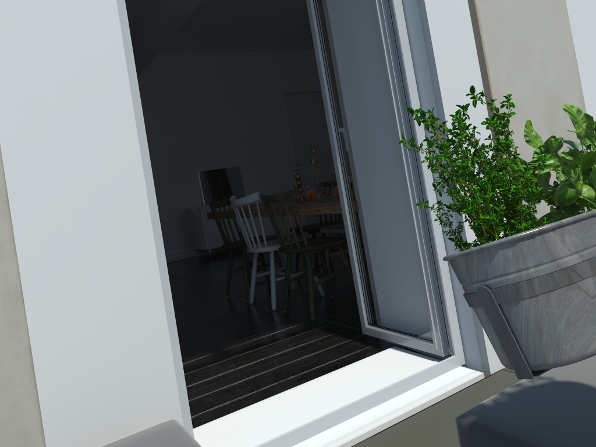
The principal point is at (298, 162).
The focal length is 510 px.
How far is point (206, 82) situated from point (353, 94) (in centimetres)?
868

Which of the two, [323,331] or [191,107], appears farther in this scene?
[191,107]

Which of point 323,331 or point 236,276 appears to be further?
point 236,276

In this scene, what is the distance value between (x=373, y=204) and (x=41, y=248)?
14579 millimetres

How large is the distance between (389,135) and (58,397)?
51.3 feet

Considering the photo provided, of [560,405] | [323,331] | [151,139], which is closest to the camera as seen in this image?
[560,405]

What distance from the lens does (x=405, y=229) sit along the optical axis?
15881mm

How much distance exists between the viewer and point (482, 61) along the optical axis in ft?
6.82

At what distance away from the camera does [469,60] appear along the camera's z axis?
7.08 feet

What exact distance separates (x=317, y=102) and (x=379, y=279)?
24.7 ft

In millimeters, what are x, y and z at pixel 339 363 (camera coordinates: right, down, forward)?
(195, 942, 2401)

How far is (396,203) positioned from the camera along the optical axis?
16.0 meters

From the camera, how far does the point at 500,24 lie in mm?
2145

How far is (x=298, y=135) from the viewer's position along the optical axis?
8793 mm

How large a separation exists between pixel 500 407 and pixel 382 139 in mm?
15488

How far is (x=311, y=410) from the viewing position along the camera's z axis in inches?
75.7

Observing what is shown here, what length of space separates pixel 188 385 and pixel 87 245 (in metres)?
1.40

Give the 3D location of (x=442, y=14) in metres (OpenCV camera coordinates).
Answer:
(0.59, -0.61, 2.11)

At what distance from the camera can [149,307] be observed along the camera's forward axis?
1.40 meters

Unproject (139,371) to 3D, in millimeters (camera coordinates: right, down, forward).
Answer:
(-422, 557, 1364)

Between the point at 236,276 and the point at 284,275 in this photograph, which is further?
the point at 236,276

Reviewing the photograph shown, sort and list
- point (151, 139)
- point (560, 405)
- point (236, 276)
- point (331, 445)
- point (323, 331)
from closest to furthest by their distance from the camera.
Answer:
point (560, 405) → point (331, 445) → point (323, 331) → point (236, 276) → point (151, 139)

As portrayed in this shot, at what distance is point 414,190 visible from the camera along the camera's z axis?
2.17 m
